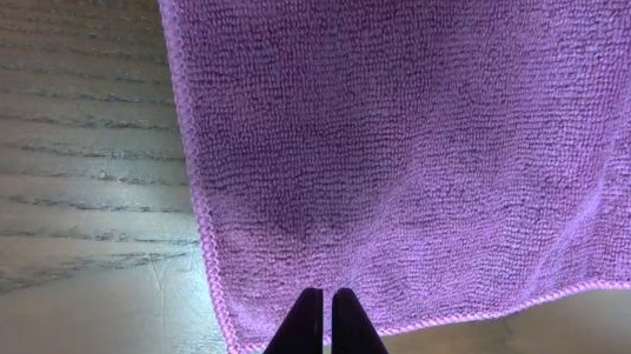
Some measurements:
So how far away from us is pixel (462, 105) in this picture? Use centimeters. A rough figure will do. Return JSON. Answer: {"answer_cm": 11}
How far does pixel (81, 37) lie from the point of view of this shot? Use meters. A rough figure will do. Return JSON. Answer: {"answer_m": 0.10}
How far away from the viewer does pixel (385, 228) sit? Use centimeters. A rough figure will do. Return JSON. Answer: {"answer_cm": 12}
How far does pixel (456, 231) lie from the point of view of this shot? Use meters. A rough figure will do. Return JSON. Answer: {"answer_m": 0.12}
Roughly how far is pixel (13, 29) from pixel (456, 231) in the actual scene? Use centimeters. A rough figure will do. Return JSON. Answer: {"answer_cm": 13}
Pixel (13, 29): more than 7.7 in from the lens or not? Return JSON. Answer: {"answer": false}
